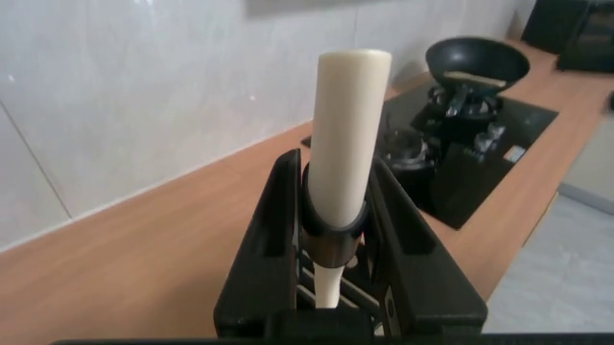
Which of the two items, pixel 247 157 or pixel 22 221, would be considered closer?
pixel 22 221

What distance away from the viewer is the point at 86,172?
595 millimetres

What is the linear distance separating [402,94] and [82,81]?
34.41 inches

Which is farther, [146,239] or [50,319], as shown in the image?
[146,239]

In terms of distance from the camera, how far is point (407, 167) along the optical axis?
0.726 meters

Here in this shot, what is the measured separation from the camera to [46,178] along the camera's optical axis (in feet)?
1.810

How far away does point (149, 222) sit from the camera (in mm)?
585

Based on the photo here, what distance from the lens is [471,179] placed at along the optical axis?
71.1 cm

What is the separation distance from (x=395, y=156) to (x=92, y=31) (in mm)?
636

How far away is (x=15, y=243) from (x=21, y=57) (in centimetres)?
31.9

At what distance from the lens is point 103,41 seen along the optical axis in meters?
0.514

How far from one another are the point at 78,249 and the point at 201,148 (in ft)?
1.073

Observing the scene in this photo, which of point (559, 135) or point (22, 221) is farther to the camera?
point (559, 135)

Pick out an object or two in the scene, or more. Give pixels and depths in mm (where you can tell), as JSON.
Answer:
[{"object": "pan", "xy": [477, 58], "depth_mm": 1003}, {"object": "utensil", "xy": [350, 125]}]

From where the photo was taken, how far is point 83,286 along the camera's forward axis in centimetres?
46.8

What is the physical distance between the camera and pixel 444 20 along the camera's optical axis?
1262 mm

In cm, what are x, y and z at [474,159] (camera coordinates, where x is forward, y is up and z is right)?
(76.7, 4.3, 41.8)

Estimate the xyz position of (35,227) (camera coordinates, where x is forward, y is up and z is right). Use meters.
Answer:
(0.572, -0.094, -0.498)
